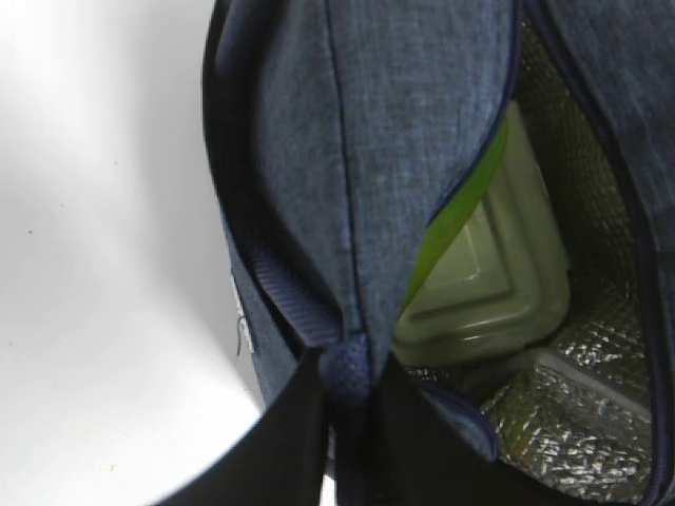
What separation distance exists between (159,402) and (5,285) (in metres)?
0.099

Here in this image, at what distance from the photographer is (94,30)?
0.308 meters

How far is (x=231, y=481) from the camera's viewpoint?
66mm

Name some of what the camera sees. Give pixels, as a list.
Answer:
- lunch box (496, 286)

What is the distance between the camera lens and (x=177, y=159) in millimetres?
306

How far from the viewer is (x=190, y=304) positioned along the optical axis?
0.293 meters

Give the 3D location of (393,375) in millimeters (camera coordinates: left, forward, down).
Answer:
(-11, 101, 27)

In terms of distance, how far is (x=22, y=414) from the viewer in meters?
0.260

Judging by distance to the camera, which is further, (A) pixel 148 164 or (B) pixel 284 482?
(A) pixel 148 164

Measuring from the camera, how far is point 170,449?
10.88 inches

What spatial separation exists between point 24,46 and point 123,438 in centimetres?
22.2

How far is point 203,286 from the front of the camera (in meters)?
0.297

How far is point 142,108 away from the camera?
1.007ft

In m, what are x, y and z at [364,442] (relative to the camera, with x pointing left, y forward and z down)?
(-0.005, 0.099, 0.039)

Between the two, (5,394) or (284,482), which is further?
(5,394)

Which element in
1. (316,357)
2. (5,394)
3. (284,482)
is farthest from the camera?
(5,394)

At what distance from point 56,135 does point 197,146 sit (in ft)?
0.247
